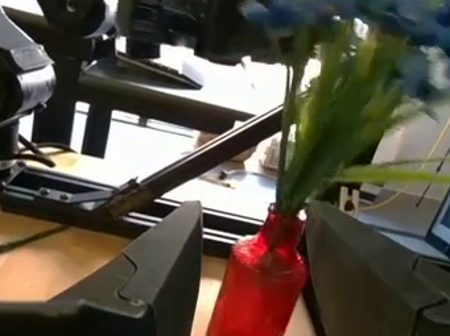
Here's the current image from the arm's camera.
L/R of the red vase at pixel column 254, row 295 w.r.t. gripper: right
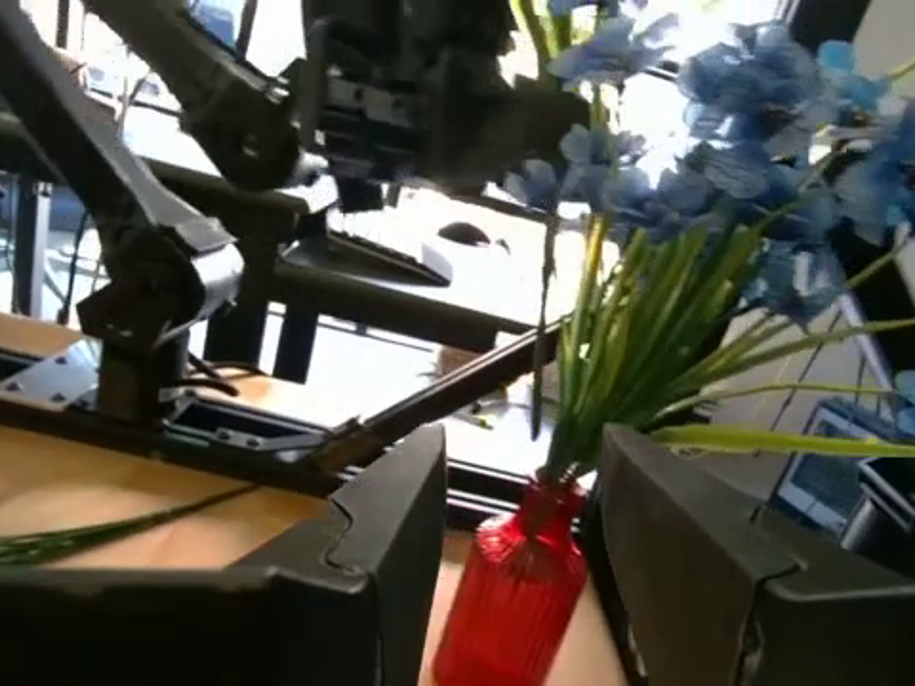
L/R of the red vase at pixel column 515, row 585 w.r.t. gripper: right
